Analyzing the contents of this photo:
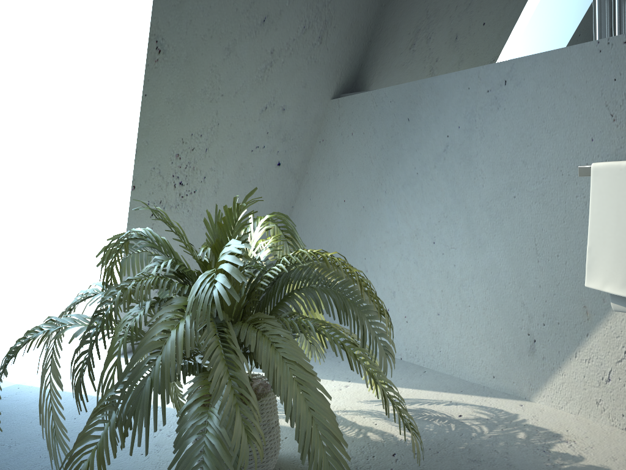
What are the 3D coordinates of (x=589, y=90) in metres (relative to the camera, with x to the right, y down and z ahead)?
(0.85, -0.44, 1.66)

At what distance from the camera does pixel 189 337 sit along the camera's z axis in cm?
130

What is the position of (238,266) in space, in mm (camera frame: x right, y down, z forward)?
(-226, 96, 1647)

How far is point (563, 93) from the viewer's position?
172cm

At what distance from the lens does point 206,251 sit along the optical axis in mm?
1536

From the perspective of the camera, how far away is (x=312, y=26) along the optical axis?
2.27m

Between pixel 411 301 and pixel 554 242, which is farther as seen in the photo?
pixel 411 301

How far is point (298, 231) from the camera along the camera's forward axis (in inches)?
118

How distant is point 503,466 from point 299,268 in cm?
85

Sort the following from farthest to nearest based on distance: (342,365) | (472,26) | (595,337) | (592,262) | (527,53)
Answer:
(342,365) → (472,26) → (527,53) → (595,337) → (592,262)

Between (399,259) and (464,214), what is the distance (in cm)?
42

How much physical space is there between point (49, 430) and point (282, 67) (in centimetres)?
162

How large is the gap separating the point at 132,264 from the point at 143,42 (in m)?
0.80

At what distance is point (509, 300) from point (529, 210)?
0.35m

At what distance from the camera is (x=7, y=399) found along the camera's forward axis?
249cm

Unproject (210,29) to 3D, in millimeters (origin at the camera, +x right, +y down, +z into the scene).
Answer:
(-381, -765, 2015)

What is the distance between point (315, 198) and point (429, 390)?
1140 mm

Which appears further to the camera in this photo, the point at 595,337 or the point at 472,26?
the point at 472,26

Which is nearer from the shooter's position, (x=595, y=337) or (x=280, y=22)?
(x=595, y=337)

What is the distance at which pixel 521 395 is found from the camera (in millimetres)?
2028

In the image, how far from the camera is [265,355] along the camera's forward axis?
1333 mm

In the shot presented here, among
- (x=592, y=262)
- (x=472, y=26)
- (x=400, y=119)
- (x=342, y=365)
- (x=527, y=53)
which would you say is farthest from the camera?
(x=342, y=365)

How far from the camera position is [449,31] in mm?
2163
